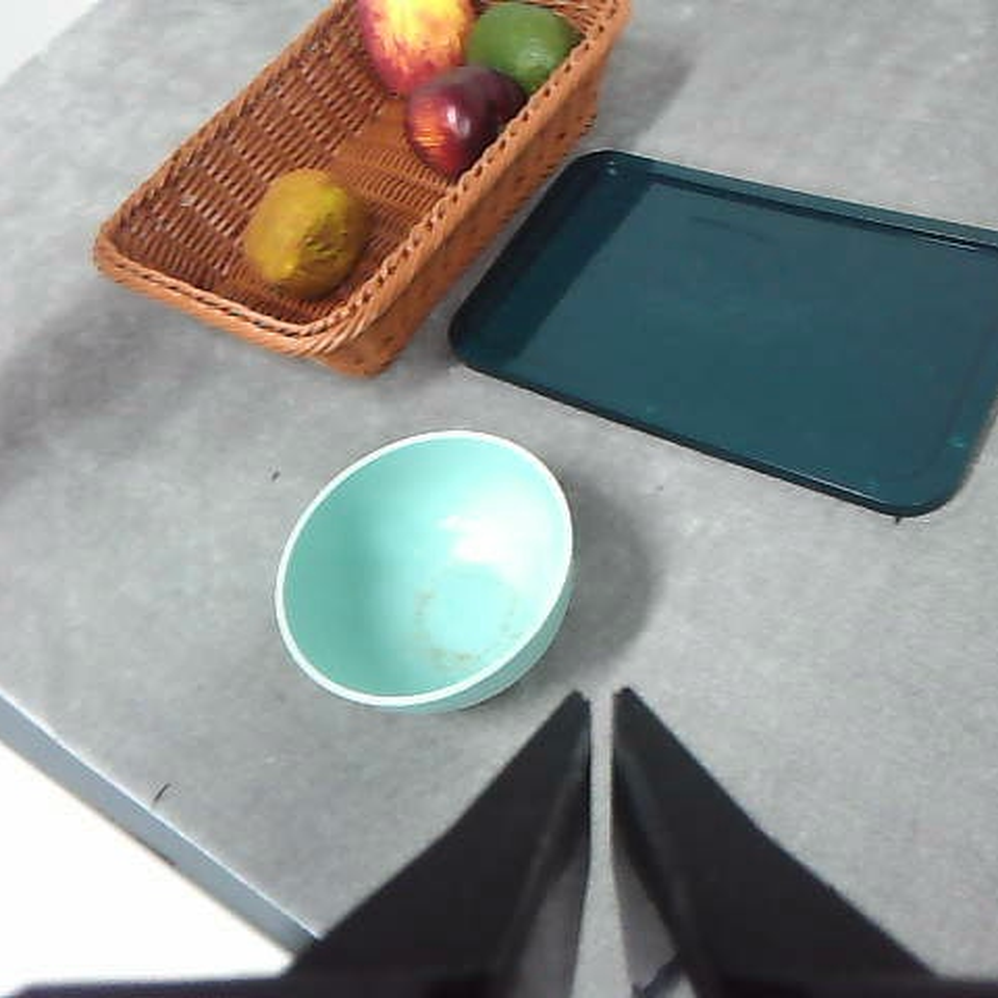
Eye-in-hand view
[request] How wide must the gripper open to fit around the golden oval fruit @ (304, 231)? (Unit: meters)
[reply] Approximately 0.056 meters.
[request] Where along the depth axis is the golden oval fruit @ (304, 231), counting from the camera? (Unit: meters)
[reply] Somewhere near 0.481 meters.
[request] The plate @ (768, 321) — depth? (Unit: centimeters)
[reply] It's about 45.6 centimeters away.
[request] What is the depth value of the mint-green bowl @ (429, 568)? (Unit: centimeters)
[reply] I'd estimate 42.2 centimeters.
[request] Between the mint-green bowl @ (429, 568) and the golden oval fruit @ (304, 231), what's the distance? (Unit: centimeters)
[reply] Estimated: 19.3 centimeters.
